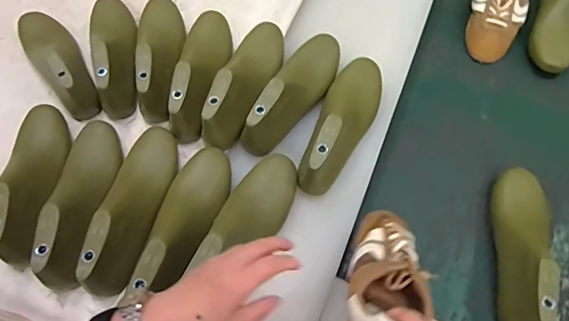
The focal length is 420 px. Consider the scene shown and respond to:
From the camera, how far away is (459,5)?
890 mm

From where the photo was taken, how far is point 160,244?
0.51 meters

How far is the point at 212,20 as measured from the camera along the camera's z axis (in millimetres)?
766

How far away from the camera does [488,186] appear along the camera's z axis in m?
0.73

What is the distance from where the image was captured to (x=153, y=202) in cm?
59.5

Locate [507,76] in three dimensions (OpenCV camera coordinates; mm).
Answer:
(427, -162, 833)

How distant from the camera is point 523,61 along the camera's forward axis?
843 mm

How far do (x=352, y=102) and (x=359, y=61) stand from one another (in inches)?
4.02

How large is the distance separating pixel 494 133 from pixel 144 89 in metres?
0.61

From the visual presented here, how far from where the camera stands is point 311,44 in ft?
2.40

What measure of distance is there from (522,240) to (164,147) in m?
0.54

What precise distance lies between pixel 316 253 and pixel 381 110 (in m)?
0.27

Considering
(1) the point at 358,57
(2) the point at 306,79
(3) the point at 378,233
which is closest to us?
(3) the point at 378,233

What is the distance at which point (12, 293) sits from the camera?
1.874 ft

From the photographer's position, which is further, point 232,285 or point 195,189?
point 195,189

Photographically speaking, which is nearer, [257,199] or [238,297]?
[238,297]

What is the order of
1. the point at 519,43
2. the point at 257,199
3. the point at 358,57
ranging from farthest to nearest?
the point at 519,43
the point at 358,57
the point at 257,199

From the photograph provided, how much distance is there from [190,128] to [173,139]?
45 mm

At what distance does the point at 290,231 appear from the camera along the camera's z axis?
62.0cm

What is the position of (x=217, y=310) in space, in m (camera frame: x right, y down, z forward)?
(-0.059, 0.131, 0.360)

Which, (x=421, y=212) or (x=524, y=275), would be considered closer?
(x=524, y=275)

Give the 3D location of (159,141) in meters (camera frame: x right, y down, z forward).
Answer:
(-0.198, -0.031, 0.648)

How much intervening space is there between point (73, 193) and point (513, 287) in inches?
24.68
